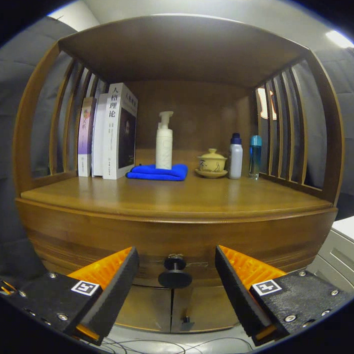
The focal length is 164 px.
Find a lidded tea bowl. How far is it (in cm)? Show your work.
Position in the image: (211, 162)
Edges: (198, 163), (225, 163)
Apparent size = 225 - 198 = 27 px
True size ~ 6.8 cm
Distance from the camera = focal length * true size / apparent size = 164 * 6.8 / 27 = 41.3 cm
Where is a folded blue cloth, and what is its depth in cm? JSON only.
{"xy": [158, 172], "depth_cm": 37.6}
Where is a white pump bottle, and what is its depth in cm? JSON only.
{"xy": [164, 142], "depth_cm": 40.5}
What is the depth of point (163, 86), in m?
0.47
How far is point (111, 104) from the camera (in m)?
0.32
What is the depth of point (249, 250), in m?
0.17
